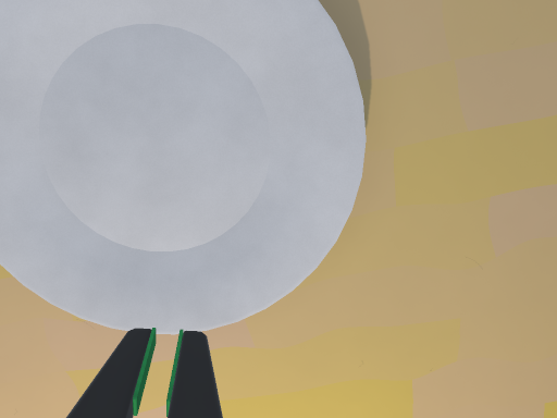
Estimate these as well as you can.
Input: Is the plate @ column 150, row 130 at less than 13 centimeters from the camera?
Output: no
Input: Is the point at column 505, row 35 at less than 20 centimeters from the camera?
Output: no
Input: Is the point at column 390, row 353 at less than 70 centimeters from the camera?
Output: yes
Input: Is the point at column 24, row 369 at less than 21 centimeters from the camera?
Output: no
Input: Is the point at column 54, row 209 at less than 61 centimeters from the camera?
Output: yes
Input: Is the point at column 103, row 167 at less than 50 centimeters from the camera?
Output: yes
